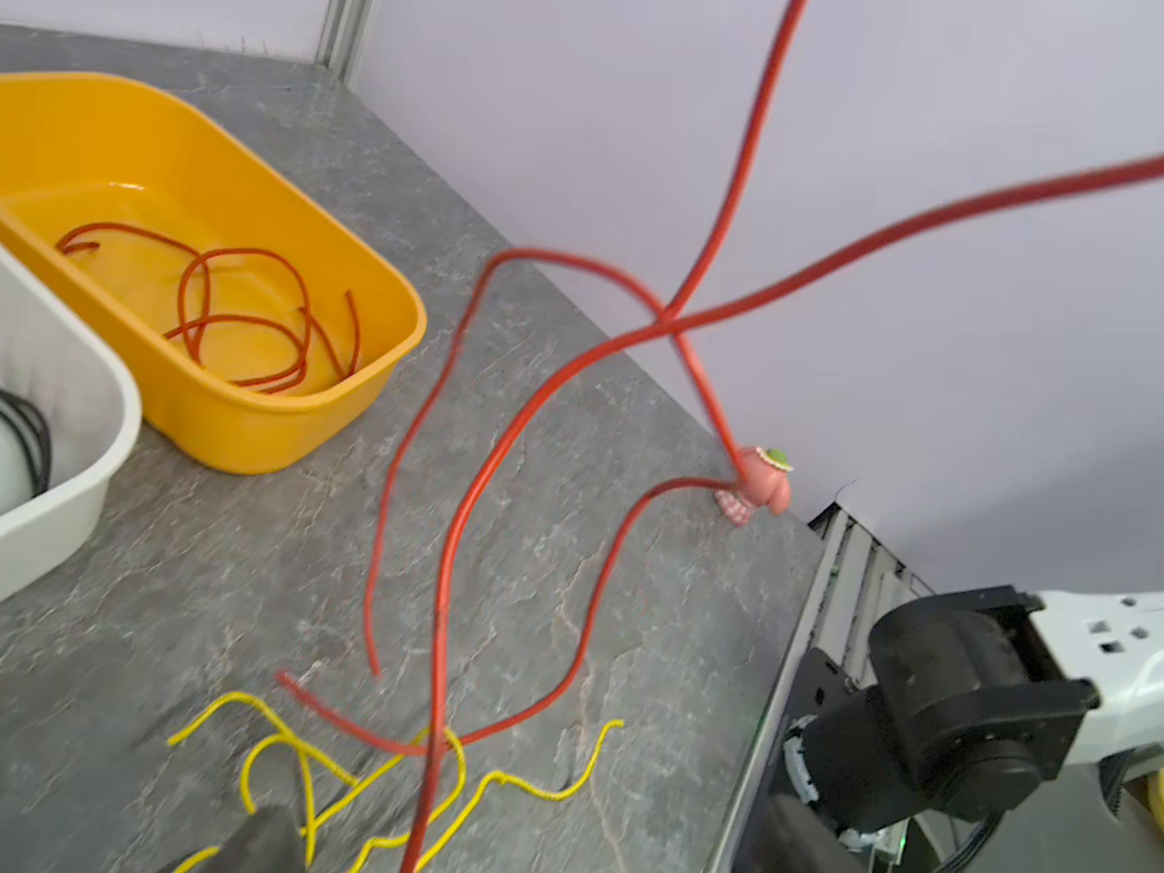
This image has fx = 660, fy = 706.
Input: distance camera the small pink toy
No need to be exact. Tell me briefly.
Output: It's about 52 centimetres away.
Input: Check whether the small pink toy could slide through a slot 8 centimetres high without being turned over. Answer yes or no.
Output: Yes
